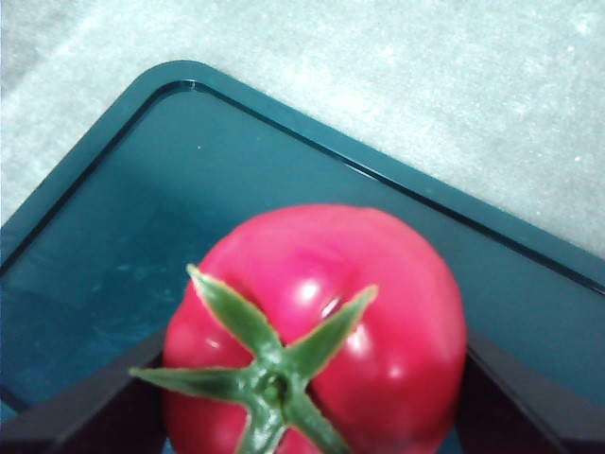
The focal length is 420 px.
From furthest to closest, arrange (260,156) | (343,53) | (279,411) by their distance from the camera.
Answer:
(343,53), (260,156), (279,411)

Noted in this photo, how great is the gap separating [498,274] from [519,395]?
0.288ft

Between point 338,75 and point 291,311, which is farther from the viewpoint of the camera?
point 338,75

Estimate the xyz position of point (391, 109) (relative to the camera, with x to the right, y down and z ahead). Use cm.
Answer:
(3.6, -5.2, 19.0)

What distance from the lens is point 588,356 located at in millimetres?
148

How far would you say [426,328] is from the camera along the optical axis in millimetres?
92

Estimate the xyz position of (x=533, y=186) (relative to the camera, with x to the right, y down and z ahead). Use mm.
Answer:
(91, -16, 175)

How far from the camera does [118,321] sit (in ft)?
0.518

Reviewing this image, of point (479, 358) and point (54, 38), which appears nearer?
point (479, 358)

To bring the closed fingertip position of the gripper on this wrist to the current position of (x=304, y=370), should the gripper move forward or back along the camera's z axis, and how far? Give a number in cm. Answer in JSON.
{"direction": "back", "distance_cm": 3.6}

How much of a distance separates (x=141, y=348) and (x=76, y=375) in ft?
0.227

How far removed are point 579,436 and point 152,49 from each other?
8.57 inches

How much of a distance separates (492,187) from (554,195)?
0.080 ft

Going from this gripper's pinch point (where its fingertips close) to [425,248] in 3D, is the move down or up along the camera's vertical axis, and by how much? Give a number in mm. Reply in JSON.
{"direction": "up", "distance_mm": 24}

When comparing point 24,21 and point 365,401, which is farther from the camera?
point 24,21

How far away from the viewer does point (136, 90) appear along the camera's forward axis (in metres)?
0.191

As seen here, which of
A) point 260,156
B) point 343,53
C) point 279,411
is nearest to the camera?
point 279,411

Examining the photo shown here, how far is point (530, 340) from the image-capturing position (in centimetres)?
15.1

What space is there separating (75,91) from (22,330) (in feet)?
0.360

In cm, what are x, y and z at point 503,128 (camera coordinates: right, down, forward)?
(8.4, -4.2, 18.5)

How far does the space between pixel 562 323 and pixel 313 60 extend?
0.151m

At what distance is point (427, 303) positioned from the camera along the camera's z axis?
0.094m

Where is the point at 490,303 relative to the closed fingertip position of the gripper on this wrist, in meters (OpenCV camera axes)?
(0.065, -0.001, 0.033)

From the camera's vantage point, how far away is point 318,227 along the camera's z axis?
10.2 centimetres

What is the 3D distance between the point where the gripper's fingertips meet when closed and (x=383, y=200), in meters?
0.069

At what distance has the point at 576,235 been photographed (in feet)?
0.545

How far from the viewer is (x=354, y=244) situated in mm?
97
